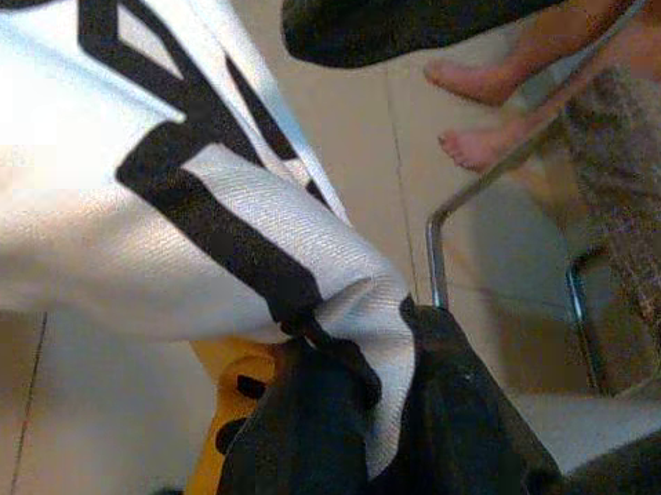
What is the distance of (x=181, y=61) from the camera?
8.1cm

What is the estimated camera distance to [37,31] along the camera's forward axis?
6.9 centimetres

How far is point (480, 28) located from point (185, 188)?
0.220 ft

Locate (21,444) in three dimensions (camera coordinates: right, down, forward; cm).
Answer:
(-32.9, 21.0, 58.7)

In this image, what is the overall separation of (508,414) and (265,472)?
0.030m

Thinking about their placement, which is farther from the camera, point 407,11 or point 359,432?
point 407,11

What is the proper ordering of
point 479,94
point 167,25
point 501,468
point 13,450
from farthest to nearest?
point 479,94, point 13,450, point 167,25, point 501,468

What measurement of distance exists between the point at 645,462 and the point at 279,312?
0.043 meters

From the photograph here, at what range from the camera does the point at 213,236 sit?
0.066m

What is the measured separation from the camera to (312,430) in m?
0.064

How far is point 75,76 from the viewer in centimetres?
6.7

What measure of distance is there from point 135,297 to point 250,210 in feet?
0.061

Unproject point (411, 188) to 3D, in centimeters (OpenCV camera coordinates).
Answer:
(15.4, -11.1, 108.5)

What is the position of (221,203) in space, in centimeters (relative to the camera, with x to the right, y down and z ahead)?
(-1.3, -0.5, 6.7)

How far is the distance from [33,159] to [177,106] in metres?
0.020

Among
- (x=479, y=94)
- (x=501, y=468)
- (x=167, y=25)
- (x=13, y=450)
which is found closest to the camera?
(x=501, y=468)

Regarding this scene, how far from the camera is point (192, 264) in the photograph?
0.066 meters

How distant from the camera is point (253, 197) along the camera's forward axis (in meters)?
0.069

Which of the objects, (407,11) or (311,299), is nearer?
(311,299)

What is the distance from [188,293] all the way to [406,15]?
2.25 inches

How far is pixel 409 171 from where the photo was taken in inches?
43.41

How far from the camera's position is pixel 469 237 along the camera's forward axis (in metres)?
1.126
